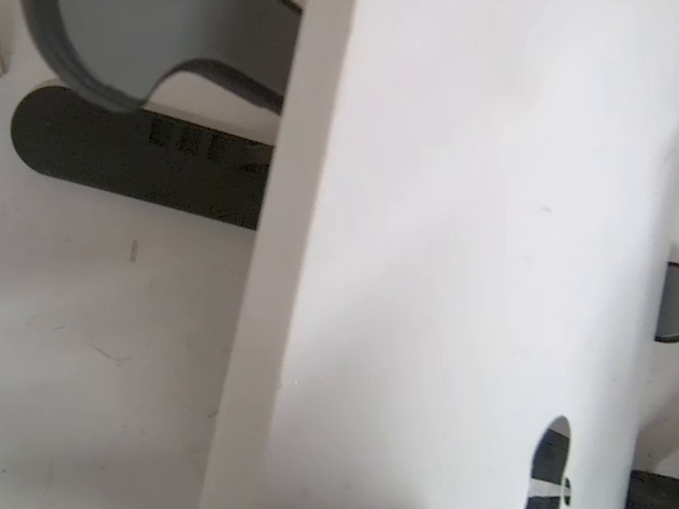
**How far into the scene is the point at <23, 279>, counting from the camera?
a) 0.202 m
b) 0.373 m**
a) 0.202 m

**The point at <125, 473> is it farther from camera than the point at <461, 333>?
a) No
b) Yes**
b) Yes

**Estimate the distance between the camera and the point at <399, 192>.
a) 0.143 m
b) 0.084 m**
b) 0.084 m

